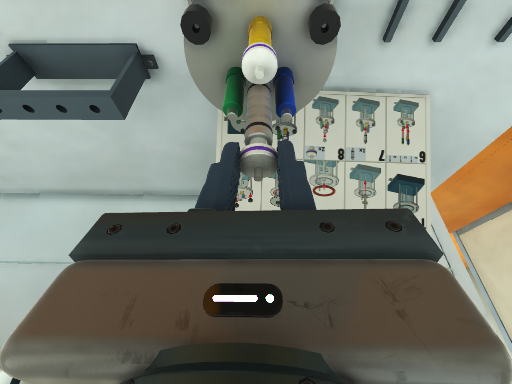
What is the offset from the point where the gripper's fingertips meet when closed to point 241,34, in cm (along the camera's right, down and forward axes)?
(-1.5, -11.7, 4.3)

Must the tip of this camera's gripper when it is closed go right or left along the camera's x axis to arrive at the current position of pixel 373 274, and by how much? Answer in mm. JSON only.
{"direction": "right", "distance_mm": 28}

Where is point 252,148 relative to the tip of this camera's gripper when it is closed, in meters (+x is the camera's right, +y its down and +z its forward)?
(-0.004, 0.000, -0.018)

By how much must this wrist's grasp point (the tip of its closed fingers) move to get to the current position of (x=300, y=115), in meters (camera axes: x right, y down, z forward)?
(0.085, -0.122, 0.273)

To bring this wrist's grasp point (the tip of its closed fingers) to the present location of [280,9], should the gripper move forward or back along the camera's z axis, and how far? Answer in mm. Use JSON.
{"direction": "forward", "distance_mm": 27}

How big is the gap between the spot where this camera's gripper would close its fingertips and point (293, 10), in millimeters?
133

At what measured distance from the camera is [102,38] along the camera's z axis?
37.1cm

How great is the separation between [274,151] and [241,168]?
0.083 feet

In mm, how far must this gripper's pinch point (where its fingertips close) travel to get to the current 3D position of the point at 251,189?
266

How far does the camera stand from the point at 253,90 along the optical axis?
0.184 meters

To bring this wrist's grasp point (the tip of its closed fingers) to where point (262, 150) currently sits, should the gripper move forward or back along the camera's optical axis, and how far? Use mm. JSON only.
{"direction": "back", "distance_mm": 20}

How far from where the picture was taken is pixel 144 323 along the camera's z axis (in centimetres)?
5.0

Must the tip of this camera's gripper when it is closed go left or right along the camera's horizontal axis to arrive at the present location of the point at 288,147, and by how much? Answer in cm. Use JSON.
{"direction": "right", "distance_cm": 1.9}

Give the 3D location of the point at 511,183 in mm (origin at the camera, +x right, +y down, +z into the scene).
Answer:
(2558, -85, 2220)

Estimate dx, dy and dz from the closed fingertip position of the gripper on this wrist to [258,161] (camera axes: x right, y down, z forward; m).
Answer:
(0.000, 0.008, -0.017)

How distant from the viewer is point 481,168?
2.032 metres

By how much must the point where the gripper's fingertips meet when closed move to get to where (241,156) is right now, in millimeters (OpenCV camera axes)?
(-12, 4, -14)

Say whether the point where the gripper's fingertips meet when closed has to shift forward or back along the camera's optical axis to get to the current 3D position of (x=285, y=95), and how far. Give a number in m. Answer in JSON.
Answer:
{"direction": "forward", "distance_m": 0.043}

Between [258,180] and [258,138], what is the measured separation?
32 millimetres

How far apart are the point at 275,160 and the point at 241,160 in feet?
0.073
